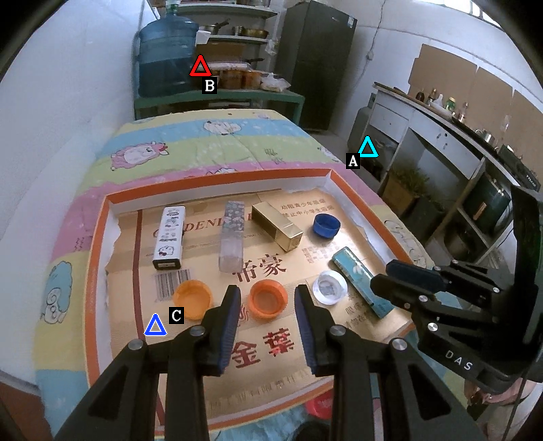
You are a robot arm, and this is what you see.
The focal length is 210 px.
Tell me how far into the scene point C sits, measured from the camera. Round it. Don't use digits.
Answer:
Thirteen centimetres
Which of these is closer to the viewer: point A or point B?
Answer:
Point B
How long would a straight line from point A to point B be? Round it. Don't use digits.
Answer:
One hundred twenty-four centimetres
